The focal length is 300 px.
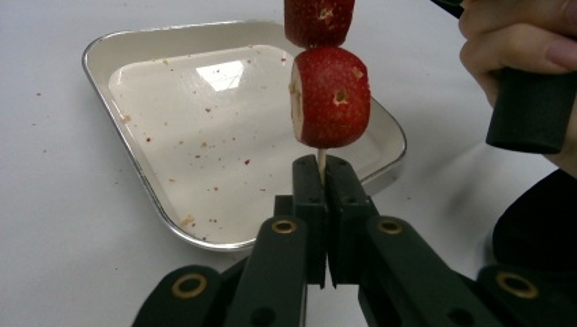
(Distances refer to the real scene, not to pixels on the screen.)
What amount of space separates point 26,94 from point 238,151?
0.369 feet

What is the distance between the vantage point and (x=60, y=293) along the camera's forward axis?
10.3 centimetres

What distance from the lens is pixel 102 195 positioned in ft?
0.421

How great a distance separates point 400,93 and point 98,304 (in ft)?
0.810

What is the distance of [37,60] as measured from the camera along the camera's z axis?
166 millimetres

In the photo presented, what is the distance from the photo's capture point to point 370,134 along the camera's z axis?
19.9 cm

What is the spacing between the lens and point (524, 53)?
100 millimetres

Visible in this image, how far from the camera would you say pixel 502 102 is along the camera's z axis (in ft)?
0.369

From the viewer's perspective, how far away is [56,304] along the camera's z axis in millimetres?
101

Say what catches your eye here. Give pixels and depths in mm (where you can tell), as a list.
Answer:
- thin wooden skewer [321, 161]
- shallow metal tray [136, 164]: 121 mm

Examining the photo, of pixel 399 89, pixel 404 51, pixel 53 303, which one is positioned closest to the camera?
pixel 53 303

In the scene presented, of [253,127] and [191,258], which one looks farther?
[253,127]

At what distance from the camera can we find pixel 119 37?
16.9cm

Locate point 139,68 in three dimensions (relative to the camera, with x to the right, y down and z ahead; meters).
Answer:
(-0.091, -0.058, 0.180)

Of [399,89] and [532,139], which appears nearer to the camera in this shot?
[532,139]

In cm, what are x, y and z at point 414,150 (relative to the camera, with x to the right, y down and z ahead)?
(8.9, -0.9, 20.7)

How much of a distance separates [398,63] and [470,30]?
17.4 cm

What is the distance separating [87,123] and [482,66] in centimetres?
18.2
